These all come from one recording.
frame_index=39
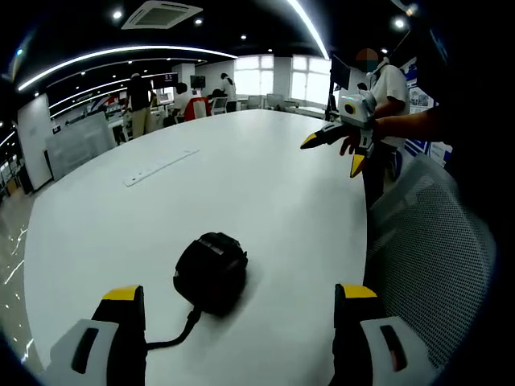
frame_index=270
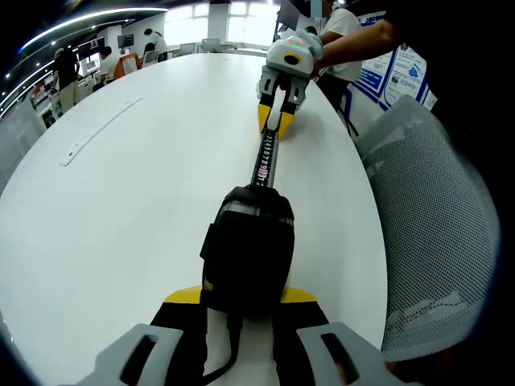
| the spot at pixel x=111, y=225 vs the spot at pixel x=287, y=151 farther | The spot at pixel x=287, y=151. |
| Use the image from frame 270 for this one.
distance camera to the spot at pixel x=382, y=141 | 27.4 cm. |
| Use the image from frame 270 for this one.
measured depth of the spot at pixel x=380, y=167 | 27.5 cm. |
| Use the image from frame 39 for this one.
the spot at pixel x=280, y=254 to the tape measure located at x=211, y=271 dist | 13.3 cm. |
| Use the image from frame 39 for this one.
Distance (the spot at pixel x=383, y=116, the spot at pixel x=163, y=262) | 51.3 cm. |
